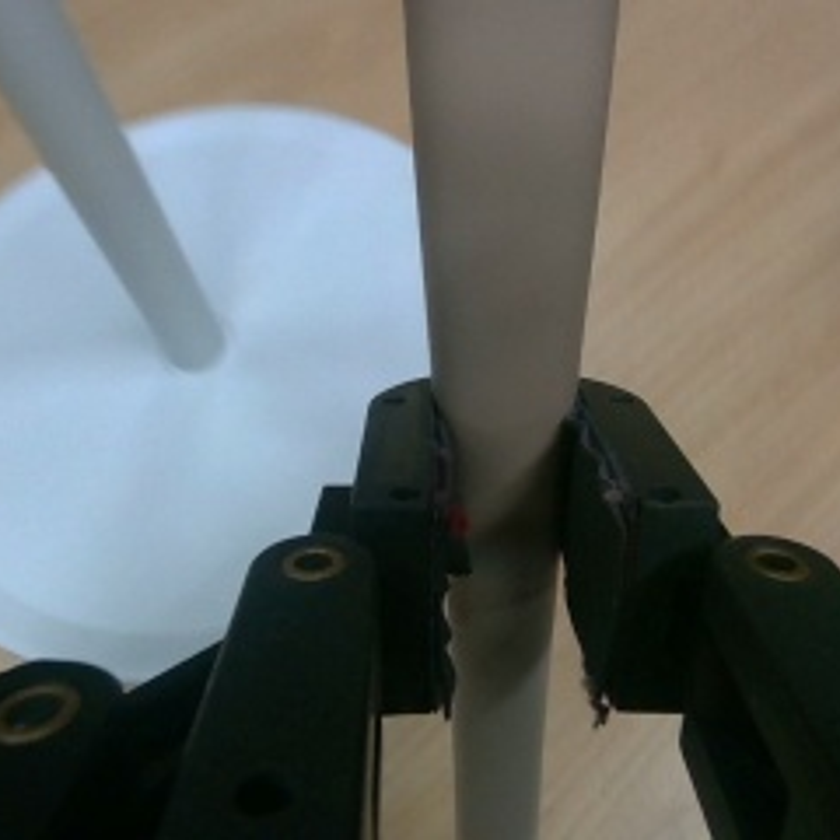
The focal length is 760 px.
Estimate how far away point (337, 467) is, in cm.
22.6
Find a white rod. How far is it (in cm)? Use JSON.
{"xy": [19, 36], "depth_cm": 13.9}
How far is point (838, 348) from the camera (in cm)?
24.4
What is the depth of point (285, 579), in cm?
7.0
